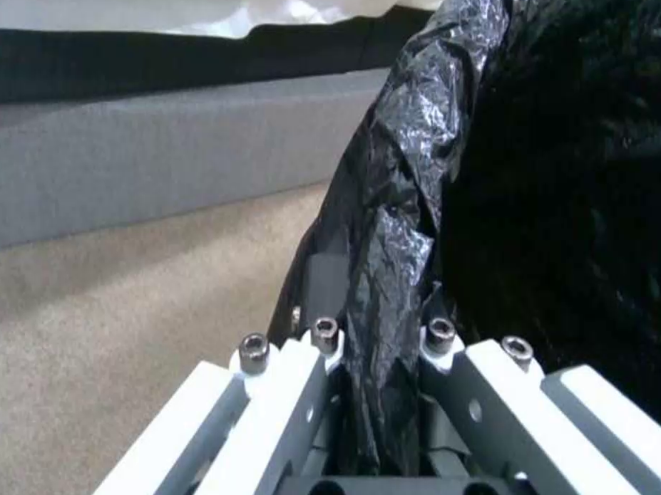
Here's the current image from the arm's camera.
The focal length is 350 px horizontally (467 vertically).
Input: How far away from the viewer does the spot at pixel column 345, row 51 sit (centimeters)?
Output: Roughly 58.4 centimeters.
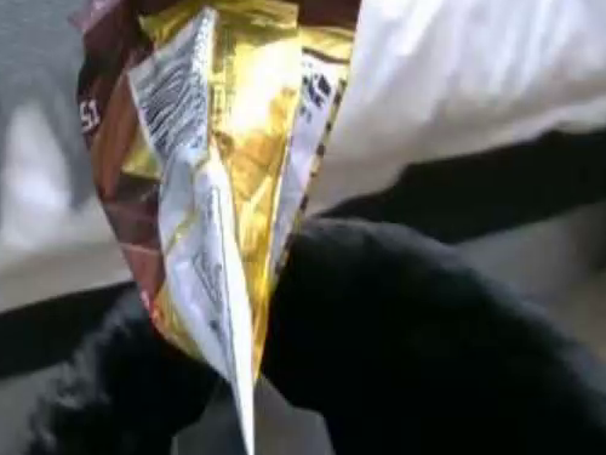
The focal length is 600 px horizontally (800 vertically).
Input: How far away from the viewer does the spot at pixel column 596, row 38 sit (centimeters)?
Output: Roughly 82.0 centimeters.
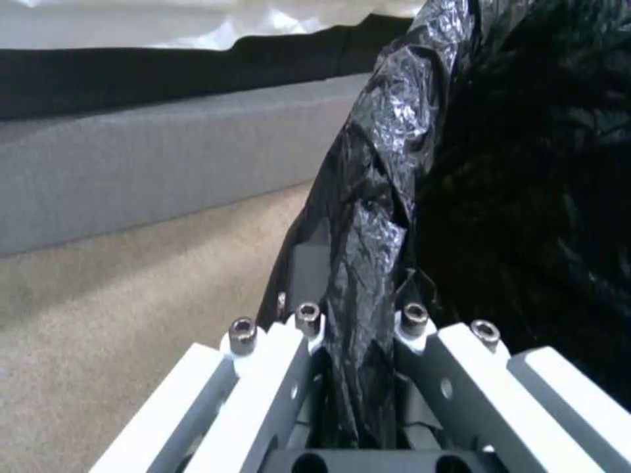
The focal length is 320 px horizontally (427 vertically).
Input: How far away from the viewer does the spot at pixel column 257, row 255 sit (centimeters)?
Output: Roughly 57.4 centimeters.
